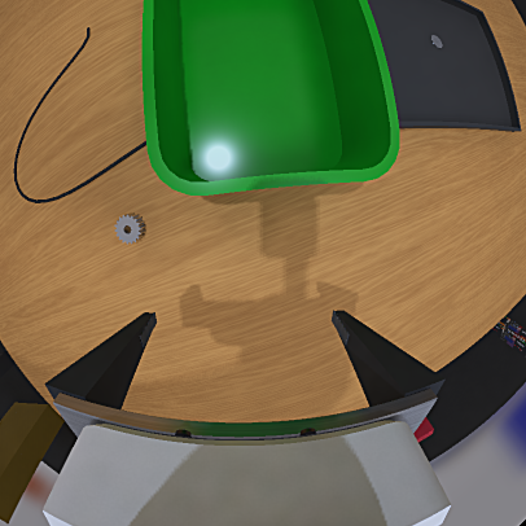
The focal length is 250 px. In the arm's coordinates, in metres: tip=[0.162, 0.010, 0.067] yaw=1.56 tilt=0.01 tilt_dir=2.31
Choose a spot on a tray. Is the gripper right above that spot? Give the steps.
Tray: at (433, 68)
Spot straight below the gripper: (242, 257)
Gap right in the image ≈ 0.236 m
Gap up in the image ≈ 0.233 m
Image right, in the arm's axes = (cos(yaw), sin(yaw)) = (cos(1.56), sin(1.56)) = (0.011, 1.000)
Image up, in the arm's axes = (-sin(yaw), cos(yaw)) = (-1.000, 0.011)
Move = gap right × image right + gap up × image up = 0.236 × (0.011, 1.000) + 0.233 × (-1.000, 0.011) = (-0.230, 0.239) m
Goal = tip + move = (0.162, 0.010) + (-0.230, 0.239) = (-0.068, 0.249) m
Distance to move = √((-0.230)² + 0.239²) = 0.332 m
Lined up (within 0.02 m)? 0.332 ≥ 0.02, so no
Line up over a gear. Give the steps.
Gear: at (135, 224)
Spot straight below the gripper: (242, 257)
Gap right in the image ≈ -0.100 m
Gap up in the image ≈ 0.037 m
Image right, in the arm's axes = (cos(yaw), sin(yaw)) = (cos(1.56), sin(1.56)) = (0.011, 1.000)
Image up, in the arm's axes = (-sin(yaw), cos(yaw)) = (-1.000, 0.011)
Move = gap right × image right + gap up × image up = -0.100 × (0.011, 1.000) + 0.037 × (-1.000, 0.011) = (-0.038, -0.100) m
Goal = tip + move = (0.162, 0.010) + (-0.038, -0.100) = (0.124, -0.090) m
Distance to move = √((-0.038)² + (-0.100)²) = 0.107 m
Lined up to begin with (within 0.02 m)? 0.107 ≥ 0.02, so no
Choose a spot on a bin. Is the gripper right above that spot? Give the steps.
Bin: at (261, 60)
Spot straight below the gripper: (242, 257)
Gap right in the image ≈ 0.020 m
Gap up in the image ≈ 0.194 m
Image right, in the arm's axes = (cos(yaw), sin(yaw)) = (cos(1.56), sin(1.56)) = (0.011, 1.000)
Image up, in the arm's axes = (-sin(yaw), cos(yaw)) = (-1.000, 0.011)
Move = gap right × image right + gap up × image up = 0.020 × (0.011, 1.000) + 0.194 × (-1.000, 0.011) = (-0.194, 0.022) m
Goal = tip + move = (0.162, 0.010) + (-0.194, 0.022) = (-0.032, 0.032) m
Distance to move = √((-0.194)² + 0.022²) = 0.195 m
Lined up (within 0.02 m)? 0.195 ≥ 0.02, so no
